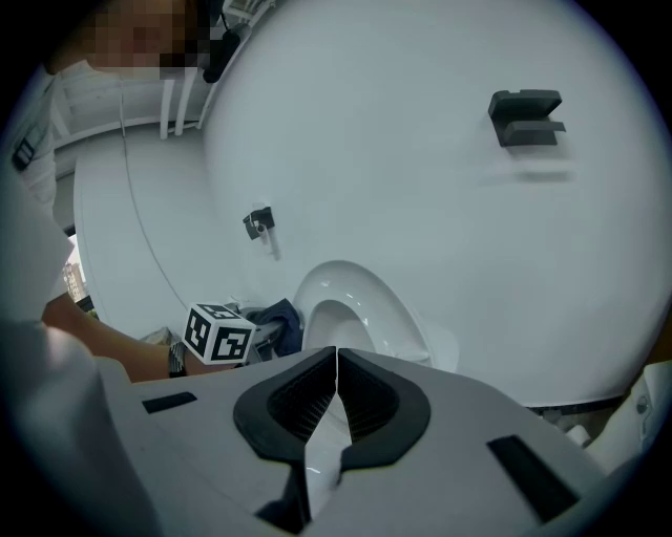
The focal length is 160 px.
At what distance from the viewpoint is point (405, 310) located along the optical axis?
19.4 cm

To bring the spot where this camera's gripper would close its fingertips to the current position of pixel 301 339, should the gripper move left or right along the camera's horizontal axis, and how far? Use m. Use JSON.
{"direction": "left", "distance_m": 0.075}

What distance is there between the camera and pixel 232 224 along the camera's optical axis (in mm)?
1175

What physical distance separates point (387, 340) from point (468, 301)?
0.364m

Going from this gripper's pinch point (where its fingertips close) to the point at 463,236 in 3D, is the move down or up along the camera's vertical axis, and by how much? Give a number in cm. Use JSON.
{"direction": "up", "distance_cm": 14.4}

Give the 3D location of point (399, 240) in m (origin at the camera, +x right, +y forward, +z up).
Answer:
(0.184, 0.460, 0.093)

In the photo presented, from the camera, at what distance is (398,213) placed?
432 mm

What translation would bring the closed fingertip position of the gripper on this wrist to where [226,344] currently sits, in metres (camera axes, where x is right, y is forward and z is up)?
(-0.146, 0.072, -0.046)

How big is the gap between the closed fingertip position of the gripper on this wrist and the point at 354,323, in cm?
18.3

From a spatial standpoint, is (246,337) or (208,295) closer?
(246,337)

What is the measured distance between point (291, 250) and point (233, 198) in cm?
74.9

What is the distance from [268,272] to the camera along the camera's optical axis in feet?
3.400

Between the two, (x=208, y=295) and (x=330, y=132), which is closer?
(x=330, y=132)

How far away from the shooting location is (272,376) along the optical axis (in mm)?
63

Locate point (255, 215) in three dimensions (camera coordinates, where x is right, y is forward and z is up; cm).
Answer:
(-43.3, 74.6, 29.1)

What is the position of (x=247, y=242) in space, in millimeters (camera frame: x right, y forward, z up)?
(-694, 1095, 217)

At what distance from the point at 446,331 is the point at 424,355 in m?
0.390

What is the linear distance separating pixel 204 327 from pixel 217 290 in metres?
1.624

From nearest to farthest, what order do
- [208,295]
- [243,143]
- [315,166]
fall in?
[315,166], [243,143], [208,295]

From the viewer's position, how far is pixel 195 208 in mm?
1242

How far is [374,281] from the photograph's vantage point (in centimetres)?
21.9

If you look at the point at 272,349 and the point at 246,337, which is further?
the point at 272,349

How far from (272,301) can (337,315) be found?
101.7 centimetres

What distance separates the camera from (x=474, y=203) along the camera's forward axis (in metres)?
0.305

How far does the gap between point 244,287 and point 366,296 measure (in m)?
1.644

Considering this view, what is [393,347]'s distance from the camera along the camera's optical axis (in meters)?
0.198

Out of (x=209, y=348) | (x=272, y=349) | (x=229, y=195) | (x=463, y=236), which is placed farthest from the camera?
(x=229, y=195)
